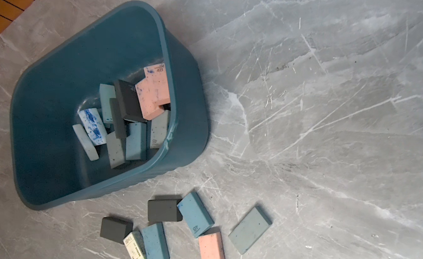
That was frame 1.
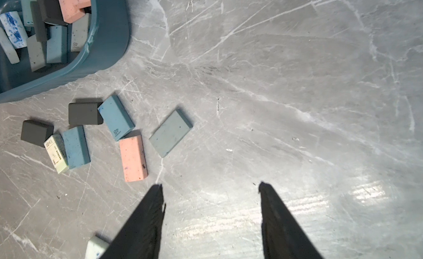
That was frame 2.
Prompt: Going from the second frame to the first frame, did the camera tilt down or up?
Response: up

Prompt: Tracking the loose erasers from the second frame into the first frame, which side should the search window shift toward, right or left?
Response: right

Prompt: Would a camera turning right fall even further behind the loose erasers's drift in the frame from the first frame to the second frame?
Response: yes

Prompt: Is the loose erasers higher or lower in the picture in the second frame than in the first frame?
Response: higher

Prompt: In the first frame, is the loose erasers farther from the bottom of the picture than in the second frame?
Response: no

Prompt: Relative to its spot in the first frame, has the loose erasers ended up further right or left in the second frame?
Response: left

